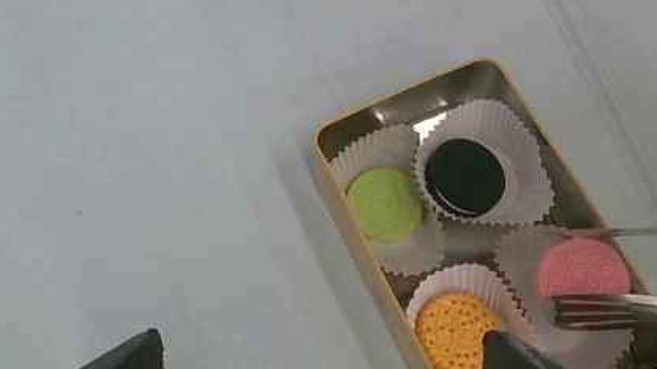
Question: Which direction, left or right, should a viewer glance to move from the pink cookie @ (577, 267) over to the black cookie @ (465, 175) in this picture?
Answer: left

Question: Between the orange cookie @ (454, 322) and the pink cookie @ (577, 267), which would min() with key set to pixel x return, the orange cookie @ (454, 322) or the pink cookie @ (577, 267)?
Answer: the orange cookie

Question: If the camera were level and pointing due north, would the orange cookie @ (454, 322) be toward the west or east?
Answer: east

